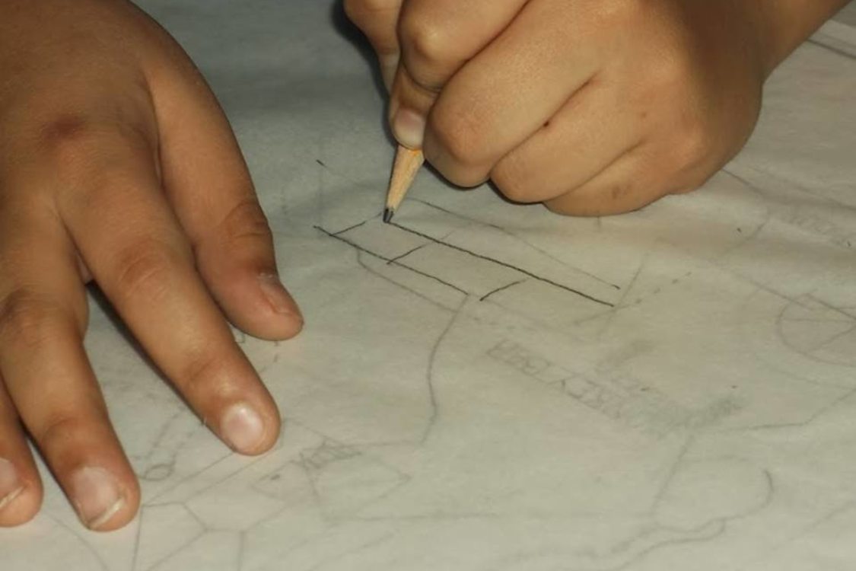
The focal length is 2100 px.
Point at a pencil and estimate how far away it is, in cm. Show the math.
Position in the image: (402, 179)
Endpoints: (385, 221), (412, 150)
Span in the image = √((412 - 385)² + (221 - 150)²) = 76 px
Actual span ≈ 2.1 cm
Distance from the camera = focal length · actual span / span in the image = 2100 · 2.1 / 76 = 58.0 cm
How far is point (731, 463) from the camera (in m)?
0.486
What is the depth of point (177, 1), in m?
0.697
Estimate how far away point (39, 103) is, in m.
0.560
